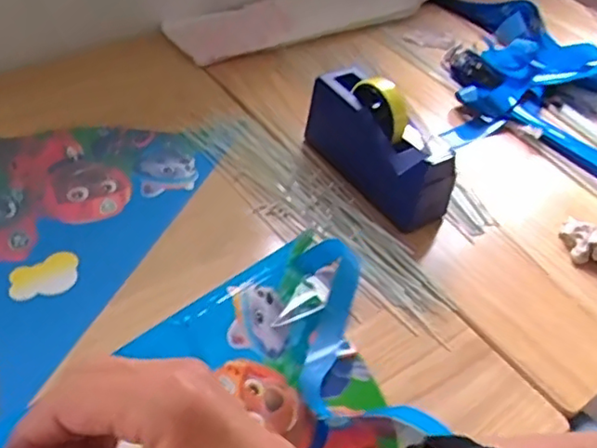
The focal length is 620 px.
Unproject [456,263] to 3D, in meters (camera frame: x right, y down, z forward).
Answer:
(0.174, 0.043, 0.675)

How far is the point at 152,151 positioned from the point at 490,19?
2.097 ft

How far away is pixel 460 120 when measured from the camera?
2.869 feet

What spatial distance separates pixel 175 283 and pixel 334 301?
0.542ft

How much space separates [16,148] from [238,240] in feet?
0.943

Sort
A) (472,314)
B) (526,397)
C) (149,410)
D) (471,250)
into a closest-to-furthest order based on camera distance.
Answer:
(149,410) → (526,397) → (472,314) → (471,250)

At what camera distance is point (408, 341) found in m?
0.606

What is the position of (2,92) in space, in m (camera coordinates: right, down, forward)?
(-0.366, -0.162, 0.767)

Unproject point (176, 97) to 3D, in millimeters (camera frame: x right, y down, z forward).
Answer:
(-164, -171, 836)

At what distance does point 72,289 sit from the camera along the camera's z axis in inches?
24.03

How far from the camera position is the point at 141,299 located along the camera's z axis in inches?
24.31

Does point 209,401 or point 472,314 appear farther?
point 472,314

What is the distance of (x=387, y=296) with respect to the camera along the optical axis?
63.9 centimetres

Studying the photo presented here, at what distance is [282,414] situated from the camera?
0.528 meters

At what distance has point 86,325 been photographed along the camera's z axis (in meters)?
0.590

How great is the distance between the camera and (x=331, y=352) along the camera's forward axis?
582mm

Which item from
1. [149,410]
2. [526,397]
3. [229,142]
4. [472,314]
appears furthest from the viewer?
[229,142]

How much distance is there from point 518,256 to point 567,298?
70 mm

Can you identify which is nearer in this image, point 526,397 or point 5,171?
point 526,397

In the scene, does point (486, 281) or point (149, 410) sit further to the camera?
point (486, 281)

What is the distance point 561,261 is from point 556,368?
148mm

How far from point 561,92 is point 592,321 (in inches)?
16.23

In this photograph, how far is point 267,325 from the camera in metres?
0.585
